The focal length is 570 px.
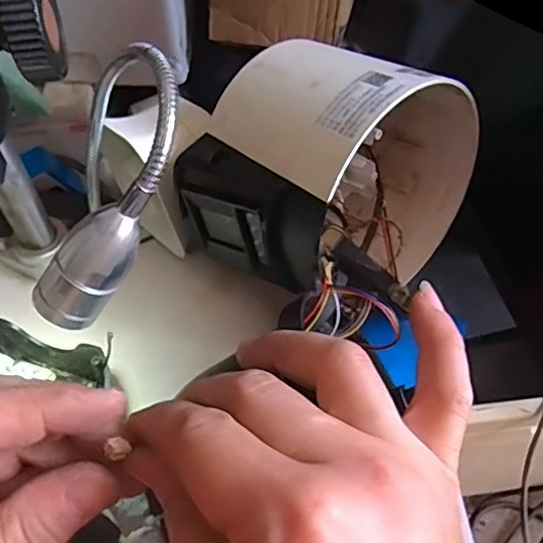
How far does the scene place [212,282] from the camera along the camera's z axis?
0.403 meters

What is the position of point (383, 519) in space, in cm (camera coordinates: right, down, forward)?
(2.8, 6.2, 14.2)

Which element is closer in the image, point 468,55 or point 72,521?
point 72,521

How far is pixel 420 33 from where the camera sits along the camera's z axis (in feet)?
2.832

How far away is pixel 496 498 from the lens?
740 millimetres

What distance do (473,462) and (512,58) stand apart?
0.665 m

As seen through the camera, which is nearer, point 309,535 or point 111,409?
point 309,535

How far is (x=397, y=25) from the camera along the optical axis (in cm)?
90.0

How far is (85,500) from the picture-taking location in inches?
7.09

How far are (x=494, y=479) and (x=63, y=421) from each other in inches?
27.85

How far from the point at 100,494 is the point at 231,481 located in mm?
60

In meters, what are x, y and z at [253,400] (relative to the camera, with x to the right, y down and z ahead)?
(-0.005, 0.039, 0.170)

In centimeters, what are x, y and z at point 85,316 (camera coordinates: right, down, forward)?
(-8.4, 2.0, 25.7)

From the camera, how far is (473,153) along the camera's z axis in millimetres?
357

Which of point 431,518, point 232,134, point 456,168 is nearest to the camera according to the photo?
point 431,518

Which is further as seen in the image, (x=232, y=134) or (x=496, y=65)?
(x=496, y=65)

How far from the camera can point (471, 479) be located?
29.26 inches

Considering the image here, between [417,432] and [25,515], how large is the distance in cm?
12.3

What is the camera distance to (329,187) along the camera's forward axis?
27.1 cm

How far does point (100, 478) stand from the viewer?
181mm

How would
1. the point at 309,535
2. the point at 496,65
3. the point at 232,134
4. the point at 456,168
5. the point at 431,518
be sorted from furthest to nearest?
the point at 496,65 > the point at 456,168 > the point at 232,134 > the point at 431,518 > the point at 309,535

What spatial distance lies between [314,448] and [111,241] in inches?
5.00

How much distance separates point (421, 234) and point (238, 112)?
151mm
